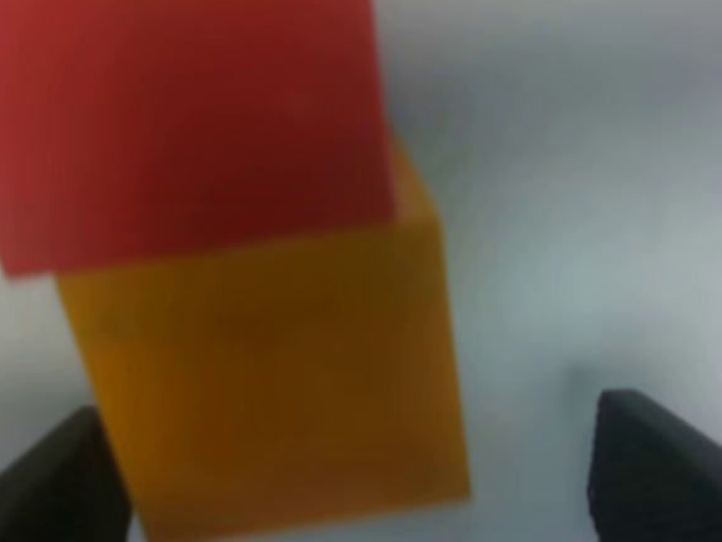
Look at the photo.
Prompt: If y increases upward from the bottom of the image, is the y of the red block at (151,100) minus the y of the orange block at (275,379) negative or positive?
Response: Positive.

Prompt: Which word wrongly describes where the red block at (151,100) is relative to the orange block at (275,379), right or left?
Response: Right.

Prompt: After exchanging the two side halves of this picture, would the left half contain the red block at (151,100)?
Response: No.

